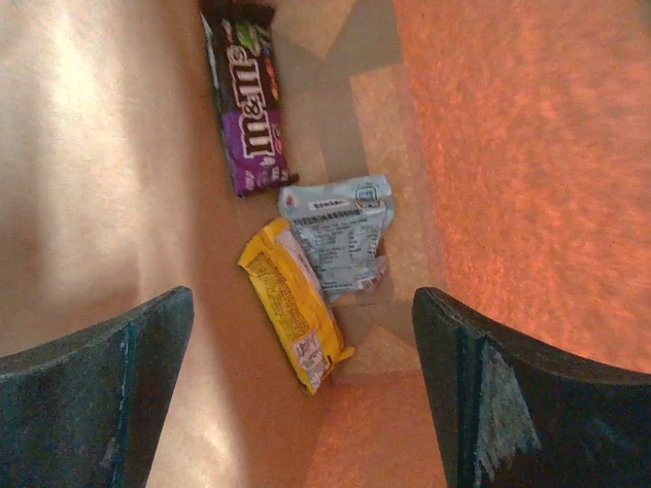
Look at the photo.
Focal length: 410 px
**Question:** What's the distance from my viewpoint to the point at (55, 428)? Use millimeters. Number only.
**Answer:** 69

**Question:** Find the depth of the point at (300, 178). Use millimeters. Number only.
**Answer:** 320

**Question:** How much farther into the scene does the point at (235, 285) lie than the point at (442, 441)? Use millimeters. Number only.
**Answer:** 150

**Question:** What's the distance from my viewpoint to the point at (350, 357)? Use millimeters. Number only.
**Answer:** 346

